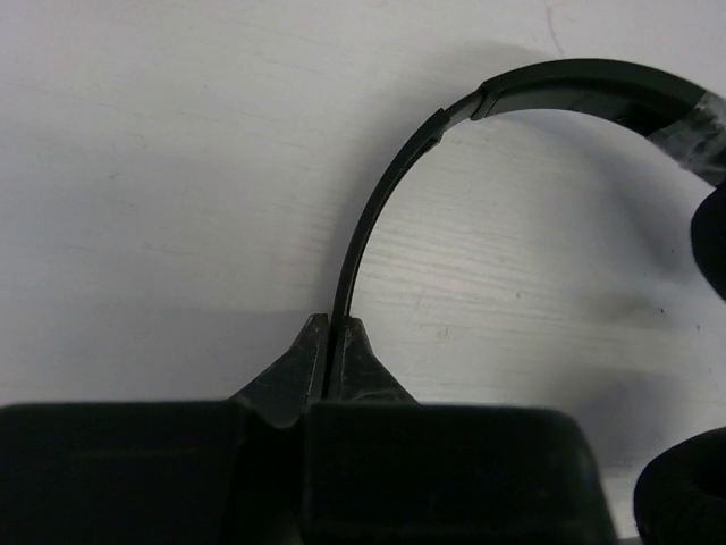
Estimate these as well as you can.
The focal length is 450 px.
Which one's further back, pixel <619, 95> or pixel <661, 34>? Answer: Looks like pixel <661, 34>.
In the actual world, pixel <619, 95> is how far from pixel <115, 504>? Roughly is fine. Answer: Looks like 0.16 m.
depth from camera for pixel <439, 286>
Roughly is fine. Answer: Looks like 0.16 m.
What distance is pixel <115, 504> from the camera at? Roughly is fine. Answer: Somewhere near 0.03 m.
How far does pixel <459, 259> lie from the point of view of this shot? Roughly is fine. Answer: Maybe 0.16 m.
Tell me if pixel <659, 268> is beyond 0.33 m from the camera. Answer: nope
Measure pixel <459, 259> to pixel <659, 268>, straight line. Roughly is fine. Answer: Somewhere around 0.08 m.
